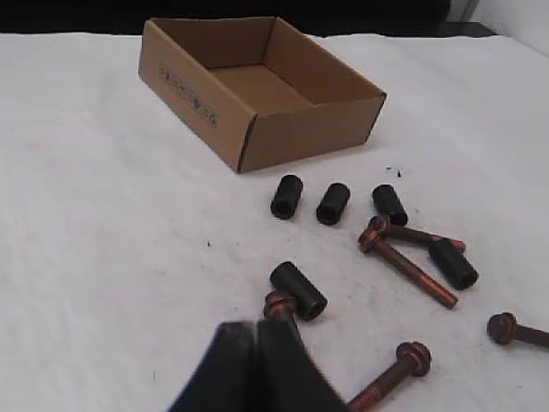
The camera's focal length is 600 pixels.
Query: Which is at less depth: the spot at pixel x=59, y=241 or the spot at pixel x=45, y=325?
A) the spot at pixel x=59, y=241
B) the spot at pixel x=45, y=325
Result: B) the spot at pixel x=45, y=325
Query: depth check: the spot at pixel x=519, y=133 vs the spot at pixel x=64, y=194, which is farther
A) the spot at pixel x=64, y=194
B) the spot at pixel x=519, y=133
Result: B) the spot at pixel x=519, y=133
Query: The spot at pixel x=519, y=73 or the spot at pixel x=190, y=399, farther from camera?
A) the spot at pixel x=190, y=399
B) the spot at pixel x=519, y=73
Result: B) the spot at pixel x=519, y=73
